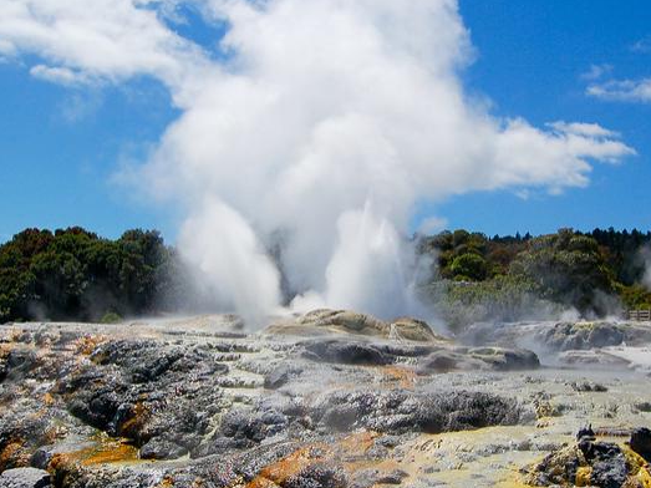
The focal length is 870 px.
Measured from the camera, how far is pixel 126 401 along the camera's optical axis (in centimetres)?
1271

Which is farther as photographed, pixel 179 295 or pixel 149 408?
pixel 179 295

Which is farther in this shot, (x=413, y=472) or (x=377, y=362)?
(x=377, y=362)

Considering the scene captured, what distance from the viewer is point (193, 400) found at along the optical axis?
12.2m

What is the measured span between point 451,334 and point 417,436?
20107 mm

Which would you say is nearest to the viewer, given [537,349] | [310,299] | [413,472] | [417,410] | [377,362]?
[413,472]

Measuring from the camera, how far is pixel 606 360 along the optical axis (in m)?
18.1

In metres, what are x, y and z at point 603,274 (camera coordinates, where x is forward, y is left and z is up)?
(41.32, -13.32, -1.47)

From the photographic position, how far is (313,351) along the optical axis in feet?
47.0

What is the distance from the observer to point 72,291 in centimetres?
3488

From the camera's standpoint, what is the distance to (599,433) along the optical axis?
9.16 metres

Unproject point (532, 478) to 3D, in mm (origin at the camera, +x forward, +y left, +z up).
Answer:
(8095, -1939, -2203)

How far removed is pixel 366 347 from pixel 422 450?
511 centimetres

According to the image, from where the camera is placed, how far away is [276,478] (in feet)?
28.7

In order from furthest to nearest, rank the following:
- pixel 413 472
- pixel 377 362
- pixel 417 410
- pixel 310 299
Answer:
pixel 310 299
pixel 377 362
pixel 417 410
pixel 413 472

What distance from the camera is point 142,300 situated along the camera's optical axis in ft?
121

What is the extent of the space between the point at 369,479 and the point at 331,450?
0.97 meters

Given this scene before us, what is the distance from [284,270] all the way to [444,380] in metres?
18.3

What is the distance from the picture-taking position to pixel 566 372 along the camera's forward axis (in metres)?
15.2

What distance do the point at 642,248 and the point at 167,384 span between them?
6120cm

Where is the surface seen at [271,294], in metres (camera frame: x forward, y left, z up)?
(29.43, 1.80, -1.70)

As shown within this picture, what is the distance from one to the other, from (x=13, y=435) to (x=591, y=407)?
25.8 ft

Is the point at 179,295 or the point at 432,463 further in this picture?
the point at 179,295
